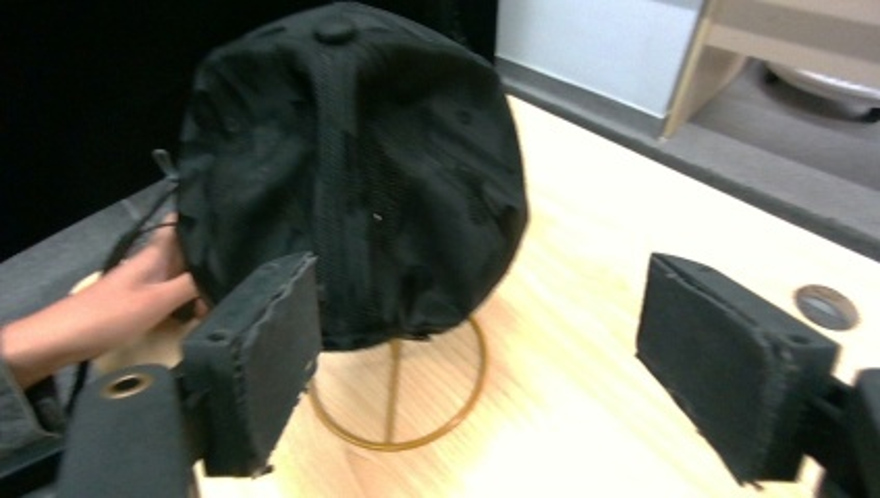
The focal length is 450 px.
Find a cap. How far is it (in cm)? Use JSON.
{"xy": [353, 177], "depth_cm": 16.9}
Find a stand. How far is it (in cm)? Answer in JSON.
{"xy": [391, 445], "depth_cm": 34.9}
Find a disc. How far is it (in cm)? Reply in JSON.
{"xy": [827, 303], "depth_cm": 40.6}
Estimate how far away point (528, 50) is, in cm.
168.2
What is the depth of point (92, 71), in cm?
114.8
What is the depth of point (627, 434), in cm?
34.3
